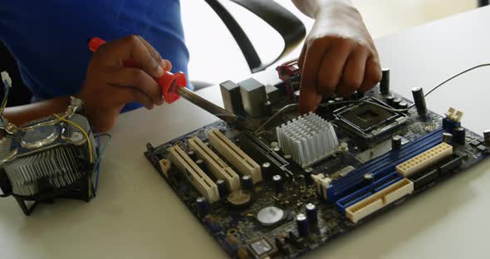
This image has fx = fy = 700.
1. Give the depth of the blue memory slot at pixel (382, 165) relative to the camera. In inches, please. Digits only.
25.6
